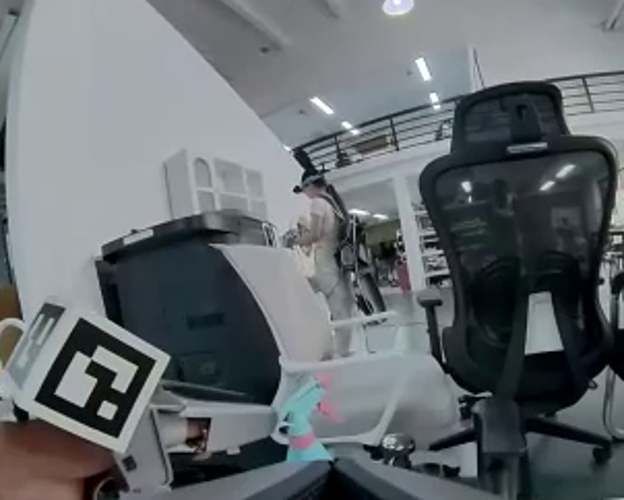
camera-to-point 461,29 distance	476.5 cm
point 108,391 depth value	14.5 cm
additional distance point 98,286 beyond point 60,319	85.3 cm
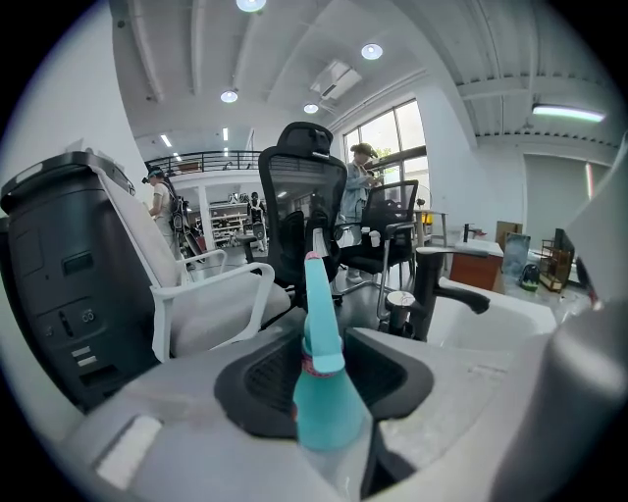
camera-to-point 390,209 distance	103.6 cm
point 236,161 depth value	438.9 cm
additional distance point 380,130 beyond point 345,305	261.6 cm
